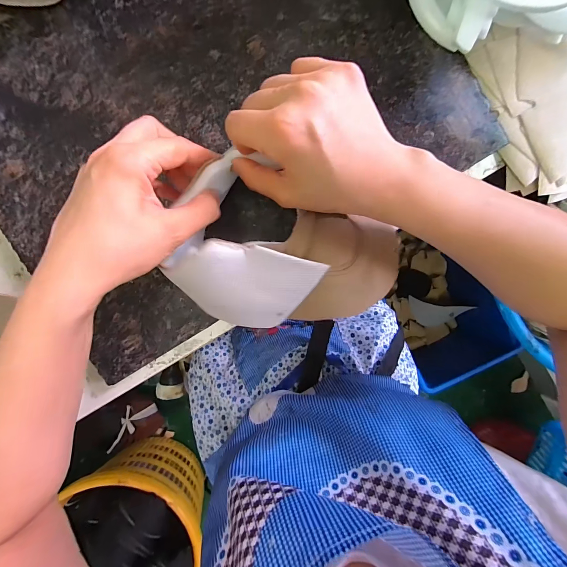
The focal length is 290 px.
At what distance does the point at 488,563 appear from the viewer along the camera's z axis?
15.7 cm

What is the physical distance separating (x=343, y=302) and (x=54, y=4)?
39.8cm

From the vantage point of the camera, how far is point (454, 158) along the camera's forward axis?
0.311m

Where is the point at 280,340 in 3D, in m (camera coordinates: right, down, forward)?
(-0.004, 0.076, 0.387)

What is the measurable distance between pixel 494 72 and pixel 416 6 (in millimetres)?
142

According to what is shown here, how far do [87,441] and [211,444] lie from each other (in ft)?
3.548

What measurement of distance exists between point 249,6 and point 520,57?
0.287 metres

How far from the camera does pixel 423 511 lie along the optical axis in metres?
0.186

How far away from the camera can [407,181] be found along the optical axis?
0.191 m

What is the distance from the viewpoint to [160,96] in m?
0.294

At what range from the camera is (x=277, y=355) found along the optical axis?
382 millimetres

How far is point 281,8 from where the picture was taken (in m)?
0.293

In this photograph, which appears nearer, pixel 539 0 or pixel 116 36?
pixel 539 0

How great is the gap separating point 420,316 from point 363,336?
544 millimetres

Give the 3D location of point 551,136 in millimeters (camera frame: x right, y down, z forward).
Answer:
(284, -156, 312)

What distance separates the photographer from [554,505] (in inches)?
6.74

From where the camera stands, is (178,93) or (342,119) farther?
(178,93)

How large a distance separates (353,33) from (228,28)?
126 millimetres

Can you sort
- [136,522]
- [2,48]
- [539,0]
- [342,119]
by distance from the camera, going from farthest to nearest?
1. [136,522]
2. [2,48]
3. [539,0]
4. [342,119]

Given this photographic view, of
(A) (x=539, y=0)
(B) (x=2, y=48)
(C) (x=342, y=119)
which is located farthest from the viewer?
(B) (x=2, y=48)

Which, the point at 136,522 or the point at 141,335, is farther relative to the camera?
the point at 136,522

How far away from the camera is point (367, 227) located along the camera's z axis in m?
0.253

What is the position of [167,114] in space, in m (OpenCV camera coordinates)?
(-0.116, -0.170, 0.295)
